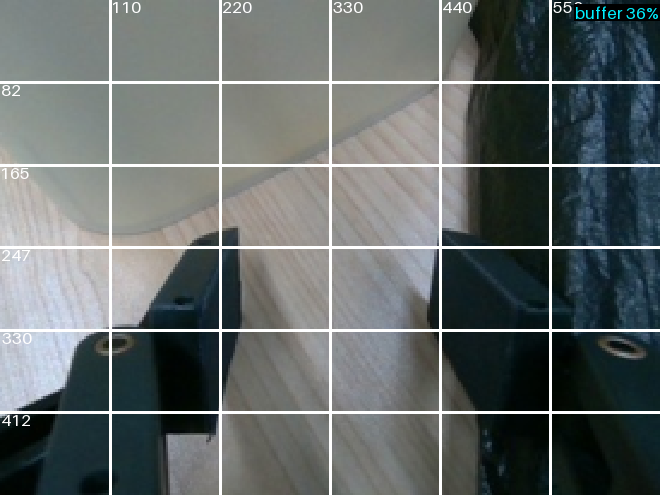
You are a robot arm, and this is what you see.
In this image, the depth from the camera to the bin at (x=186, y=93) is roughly 3.6 in.
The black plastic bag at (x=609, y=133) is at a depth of 4.1 in.
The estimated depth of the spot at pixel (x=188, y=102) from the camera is 3.7 in.
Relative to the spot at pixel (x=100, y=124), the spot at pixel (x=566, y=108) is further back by 0.9 in.
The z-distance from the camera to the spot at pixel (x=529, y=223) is 4.0 in.
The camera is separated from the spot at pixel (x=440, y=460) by 3.8 in.
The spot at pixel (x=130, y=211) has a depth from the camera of 4.3 in.
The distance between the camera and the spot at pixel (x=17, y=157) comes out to 3.6 in.
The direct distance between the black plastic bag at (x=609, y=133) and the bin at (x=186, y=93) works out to 3.6 in.
